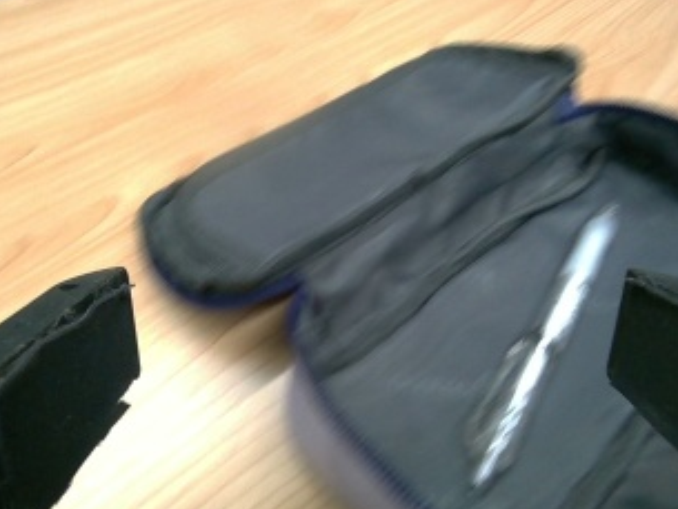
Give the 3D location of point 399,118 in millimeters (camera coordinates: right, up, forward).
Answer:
(30, 68, 242)

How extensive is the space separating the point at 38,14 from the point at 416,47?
271 mm

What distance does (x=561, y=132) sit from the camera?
240mm

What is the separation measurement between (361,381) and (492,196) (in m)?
0.11

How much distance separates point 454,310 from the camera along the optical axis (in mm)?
204

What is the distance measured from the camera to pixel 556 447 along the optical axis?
0.17 metres

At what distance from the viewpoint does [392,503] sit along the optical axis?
0.16m

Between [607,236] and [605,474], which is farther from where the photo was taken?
[607,236]

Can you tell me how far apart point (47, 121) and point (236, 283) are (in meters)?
0.18

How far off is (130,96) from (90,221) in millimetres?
97

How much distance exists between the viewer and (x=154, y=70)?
302mm

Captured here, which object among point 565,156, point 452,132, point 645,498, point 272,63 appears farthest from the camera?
point 272,63

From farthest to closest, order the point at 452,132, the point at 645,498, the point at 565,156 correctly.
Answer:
the point at 565,156 > the point at 452,132 > the point at 645,498

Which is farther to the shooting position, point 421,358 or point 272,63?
point 272,63

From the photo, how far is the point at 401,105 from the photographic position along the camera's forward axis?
251 mm

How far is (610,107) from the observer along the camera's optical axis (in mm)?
237

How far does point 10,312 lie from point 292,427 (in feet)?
0.42

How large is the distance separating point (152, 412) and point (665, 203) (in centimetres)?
24.9

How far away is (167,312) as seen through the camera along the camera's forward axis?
0.20 meters

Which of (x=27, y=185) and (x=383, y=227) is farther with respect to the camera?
(x=27, y=185)

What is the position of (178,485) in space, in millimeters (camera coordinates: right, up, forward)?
(-55, -80, 164)

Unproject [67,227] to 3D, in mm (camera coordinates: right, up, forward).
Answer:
(-130, 13, 226)

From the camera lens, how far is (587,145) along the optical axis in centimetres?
24.8
